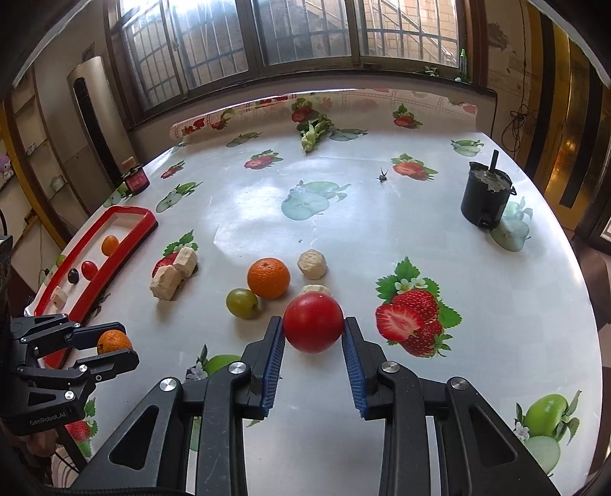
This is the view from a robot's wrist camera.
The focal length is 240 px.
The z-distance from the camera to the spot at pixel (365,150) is 39 centimetres.
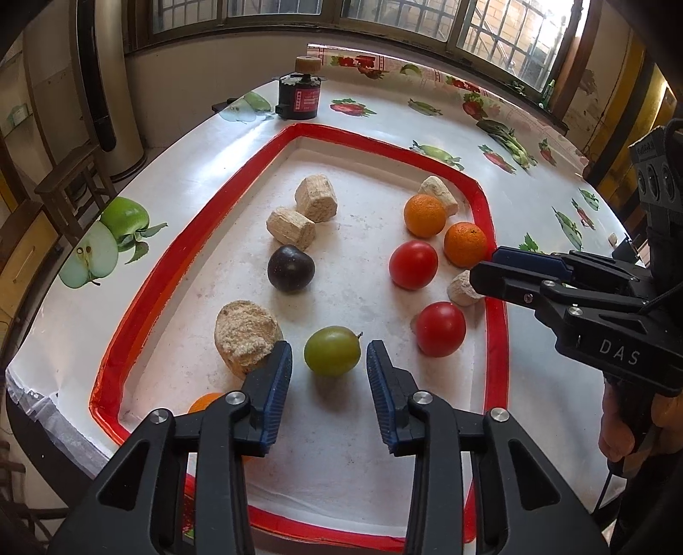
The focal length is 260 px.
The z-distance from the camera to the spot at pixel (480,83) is 86 centimetres.
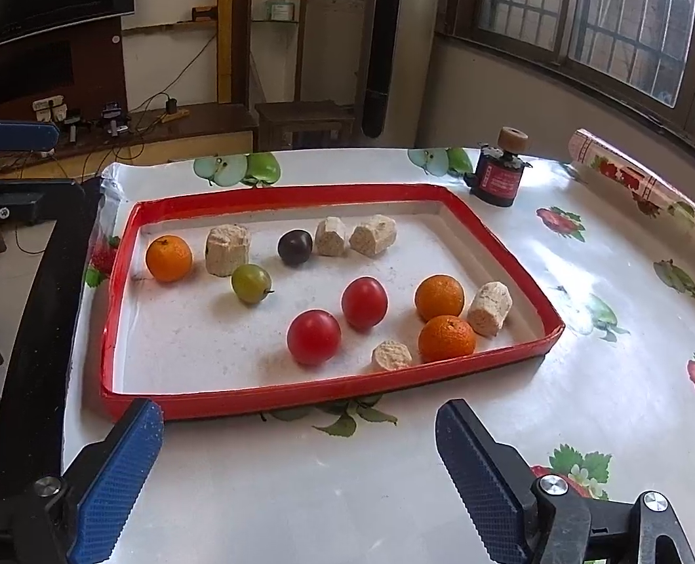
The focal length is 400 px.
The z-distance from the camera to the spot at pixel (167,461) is 18 centimetres.
